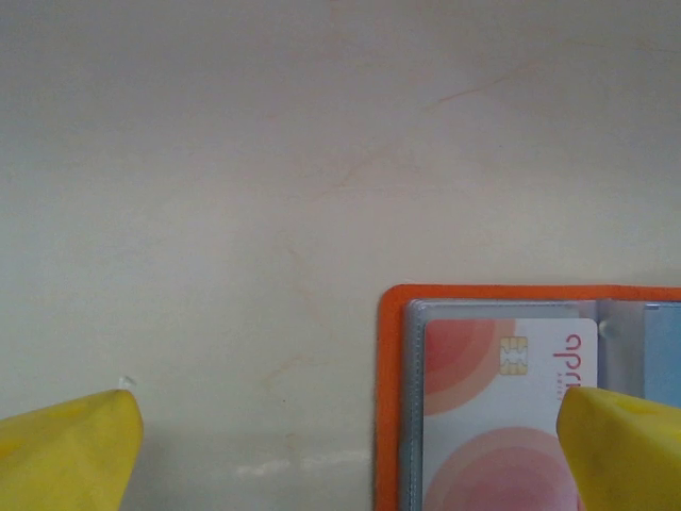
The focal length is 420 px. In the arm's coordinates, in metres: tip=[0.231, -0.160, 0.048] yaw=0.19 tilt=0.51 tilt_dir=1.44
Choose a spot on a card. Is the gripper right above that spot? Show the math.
Card: at (497, 375)
Spot straight below the gripper: (329, 374)
Error right in the picture ≈ 0.051 m
Error up in the picture ≈ -0.002 m
Picture right, in the arm's axes = (cos(yaw), sin(yaw)) = (cos(0.19), sin(0.19)) = (0.982, 0.189)
Picture up, in the arm's axes = (-sin(yaw), cos(yaw)) = (-0.189, 0.982)
Move = error right × picture right + error up × picture up = 0.051 × (0.982, 0.189) + (-0.002) × (-0.189, 0.982) = (0.050, 0.008) m
New position = tip + move = (0.231, -0.160) + (0.050, 0.008) = (0.281, -0.152) m
Length of the move = √(0.050² + 0.008²) = 0.051 m
Lined up (within 0.02 m)? 0.051 ≥ 0.02, so no
